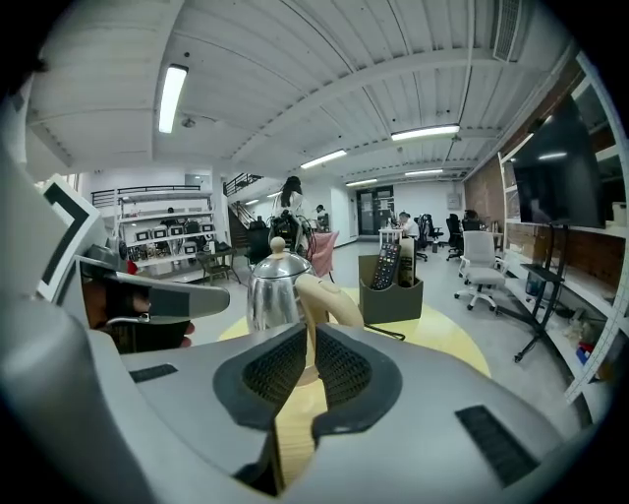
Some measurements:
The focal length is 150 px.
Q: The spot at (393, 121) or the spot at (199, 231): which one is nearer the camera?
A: the spot at (393, 121)
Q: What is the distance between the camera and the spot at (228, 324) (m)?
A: 1.44 metres
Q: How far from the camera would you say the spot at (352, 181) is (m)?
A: 5.10 metres
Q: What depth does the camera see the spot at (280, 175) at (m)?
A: 4.56 metres
